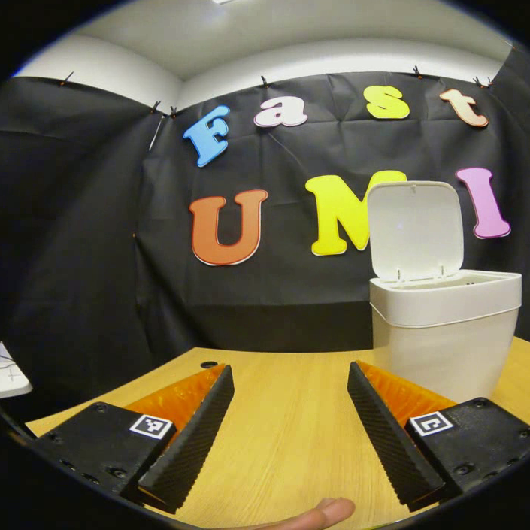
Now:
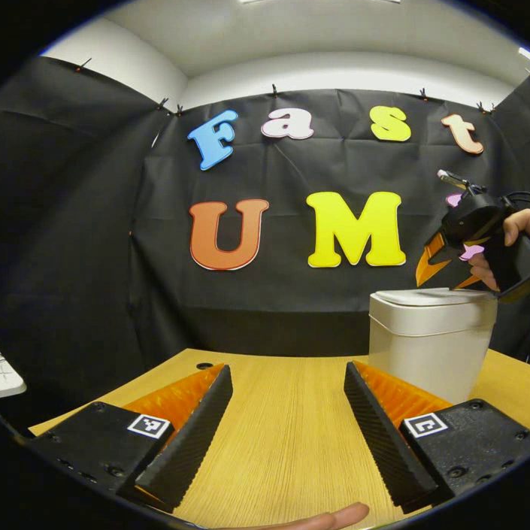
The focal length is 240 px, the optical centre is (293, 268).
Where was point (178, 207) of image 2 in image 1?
[178, 206]
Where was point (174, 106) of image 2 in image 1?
[168, 108]
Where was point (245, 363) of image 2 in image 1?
[250, 361]
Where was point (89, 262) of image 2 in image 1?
[93, 266]
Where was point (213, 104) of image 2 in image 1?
[205, 102]
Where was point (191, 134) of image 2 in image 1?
[186, 133]
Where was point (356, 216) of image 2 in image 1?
[359, 197]
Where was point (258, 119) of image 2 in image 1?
[250, 111]
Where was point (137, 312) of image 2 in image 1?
[146, 312]
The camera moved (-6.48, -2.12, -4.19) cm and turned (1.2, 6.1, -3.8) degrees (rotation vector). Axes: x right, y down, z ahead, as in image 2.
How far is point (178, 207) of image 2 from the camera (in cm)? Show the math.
Same point in image 1: (178, 206)
Lens distortion: too large to triangulate
Depth ≈ 77.8 cm
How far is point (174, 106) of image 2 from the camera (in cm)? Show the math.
Same point in image 1: (168, 108)
Lens distortion: too large to triangulate
Depth ≈ 81.2 cm
